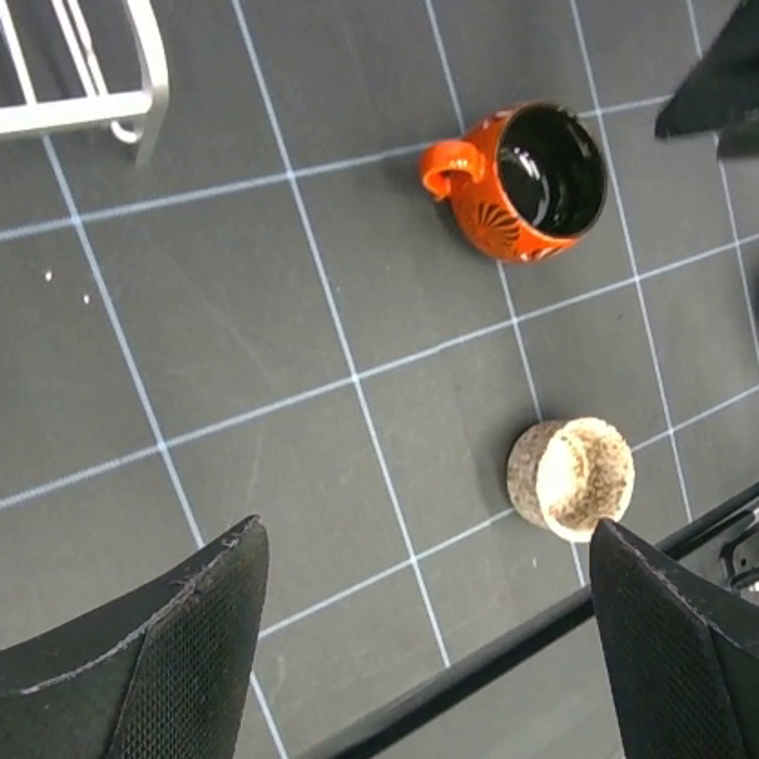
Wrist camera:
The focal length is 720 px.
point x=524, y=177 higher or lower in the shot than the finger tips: higher
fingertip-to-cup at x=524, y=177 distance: 31.0 cm
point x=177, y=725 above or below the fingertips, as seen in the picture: below
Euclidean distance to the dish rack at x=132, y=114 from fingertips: 21.3 cm
